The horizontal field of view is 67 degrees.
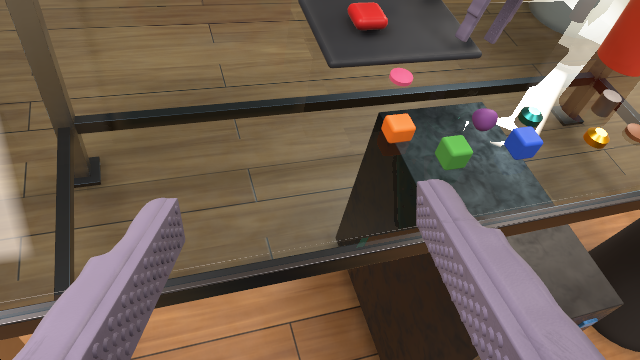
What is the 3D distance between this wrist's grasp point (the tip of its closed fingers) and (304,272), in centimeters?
34.6

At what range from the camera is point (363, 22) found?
0.666 m

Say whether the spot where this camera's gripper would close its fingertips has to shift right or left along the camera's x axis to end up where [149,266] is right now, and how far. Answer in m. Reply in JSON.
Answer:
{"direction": "left", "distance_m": 0.040}

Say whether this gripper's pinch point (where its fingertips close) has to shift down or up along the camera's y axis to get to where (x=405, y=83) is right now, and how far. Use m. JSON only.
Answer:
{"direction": "up", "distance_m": 0.140}

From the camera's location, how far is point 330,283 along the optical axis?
133.0cm

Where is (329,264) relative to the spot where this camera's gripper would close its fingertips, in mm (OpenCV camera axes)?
(17, 78, 338)

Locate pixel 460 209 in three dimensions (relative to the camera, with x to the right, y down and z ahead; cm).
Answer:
(4.1, 0.9, 14.2)

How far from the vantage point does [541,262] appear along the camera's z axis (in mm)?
840

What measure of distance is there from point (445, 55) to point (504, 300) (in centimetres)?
63.4

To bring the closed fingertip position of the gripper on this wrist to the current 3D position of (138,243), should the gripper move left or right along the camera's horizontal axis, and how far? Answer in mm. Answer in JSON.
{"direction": "left", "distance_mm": 43}

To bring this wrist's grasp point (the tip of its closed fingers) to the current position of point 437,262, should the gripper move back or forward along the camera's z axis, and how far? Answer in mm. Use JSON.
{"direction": "back", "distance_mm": 27}

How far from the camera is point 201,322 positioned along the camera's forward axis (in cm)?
120.6

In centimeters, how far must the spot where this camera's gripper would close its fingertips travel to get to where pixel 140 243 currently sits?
5.5

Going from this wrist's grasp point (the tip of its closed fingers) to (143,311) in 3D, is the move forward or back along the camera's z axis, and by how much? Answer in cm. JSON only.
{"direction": "back", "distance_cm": 4.4}

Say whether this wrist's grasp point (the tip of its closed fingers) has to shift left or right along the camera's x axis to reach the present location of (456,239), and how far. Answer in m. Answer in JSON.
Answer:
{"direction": "right", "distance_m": 0.043}

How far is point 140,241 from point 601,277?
90.1 centimetres

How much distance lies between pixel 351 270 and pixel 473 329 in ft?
3.992

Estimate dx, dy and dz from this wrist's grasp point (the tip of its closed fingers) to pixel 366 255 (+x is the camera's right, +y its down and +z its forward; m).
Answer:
(0.057, 0.070, 0.347)

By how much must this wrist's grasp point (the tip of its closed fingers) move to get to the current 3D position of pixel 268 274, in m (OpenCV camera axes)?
(-0.044, 0.083, 0.314)

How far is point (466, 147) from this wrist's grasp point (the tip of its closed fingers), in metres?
0.426
